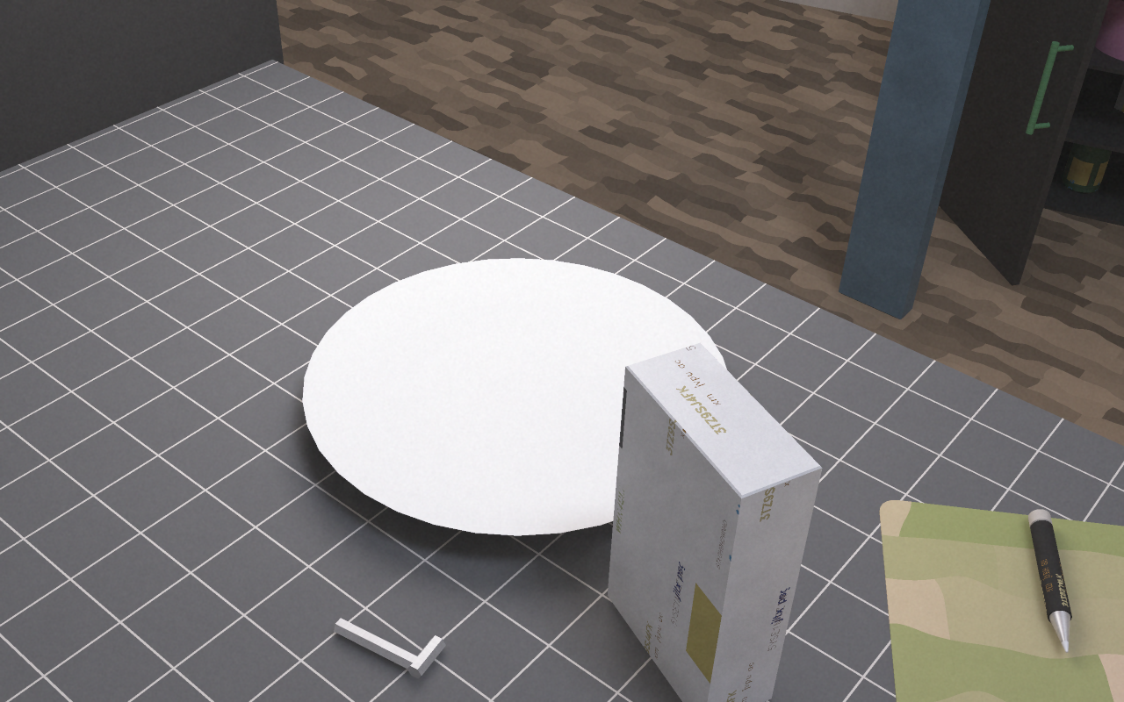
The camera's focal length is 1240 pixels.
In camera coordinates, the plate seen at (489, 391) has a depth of twenty-nine inches.
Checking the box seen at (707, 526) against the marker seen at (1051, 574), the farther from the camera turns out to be the marker.
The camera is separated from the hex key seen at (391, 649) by twenty-three inches.
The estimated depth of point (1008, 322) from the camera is seventy-eight inches.
